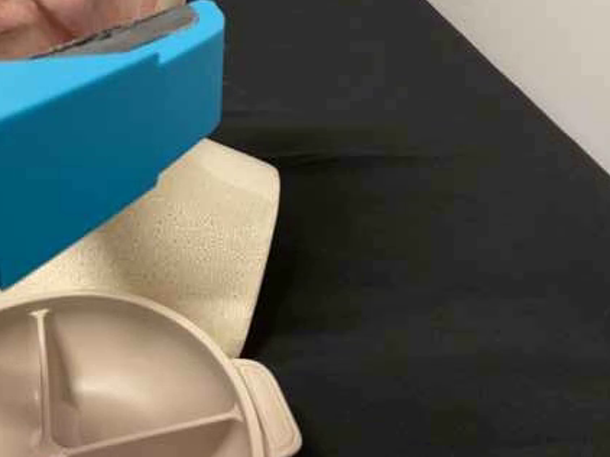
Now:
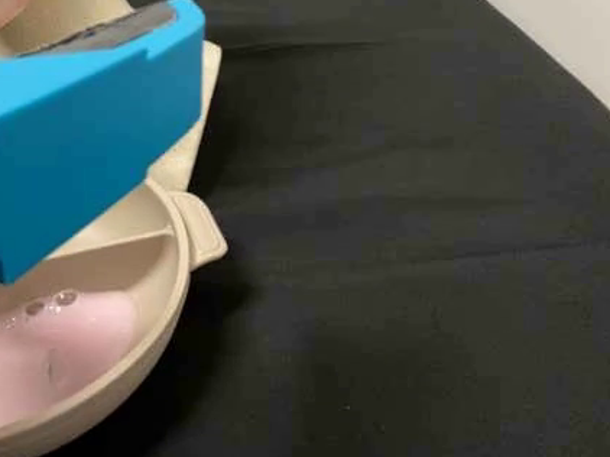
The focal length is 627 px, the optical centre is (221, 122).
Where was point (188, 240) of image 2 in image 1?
[261, 431]
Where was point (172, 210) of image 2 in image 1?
[240, 387]
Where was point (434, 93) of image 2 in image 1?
[499, 223]
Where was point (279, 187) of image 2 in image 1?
[342, 335]
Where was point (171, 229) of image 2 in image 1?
[239, 413]
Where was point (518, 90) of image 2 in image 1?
[589, 224]
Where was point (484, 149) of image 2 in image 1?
[562, 299]
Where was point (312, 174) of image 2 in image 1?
[377, 320]
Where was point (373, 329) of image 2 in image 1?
out of view
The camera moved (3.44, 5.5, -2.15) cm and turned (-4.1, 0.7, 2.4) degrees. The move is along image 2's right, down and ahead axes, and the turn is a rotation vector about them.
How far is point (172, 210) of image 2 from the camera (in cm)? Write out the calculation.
Match in image 1: (240, 387)
Lens distortion: small
With the camera's turn undone = (240, 387) rotated by (4.1, -0.7, -2.4) degrees = (242, 335)
Disparity in y = 335 - 210 = 125 px
Pixels from centre = 335 - 122 = 213 px
Depth = (focal length * move down - pixels from centre * move ahead) / disparity = (627 * 5.5 - 213 * (-2.15)) / 125 = (3448.5 - (-457.95)) / 125 = 3906.45 / 125 = 31.3 cm
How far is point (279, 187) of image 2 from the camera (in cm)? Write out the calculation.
Match in image 1: (342, 335)
Lens distortion: small
With the camera's turn undone = (342, 335) rotated by (4.1, -0.7, -2.4) degrees = (339, 281)
Disparity in y = 281 - 187 = 94 px
Pixels from centre = 281 - 122 = 159 px
Depth = (focal length * move down - pixels from centre * move ahead) / disparity = (627 * 5.5 - 159 * (-2.15)) / 94 = (3448.5 - (-341.85)) / 94 = 3790.35 / 94 = 40.3 cm
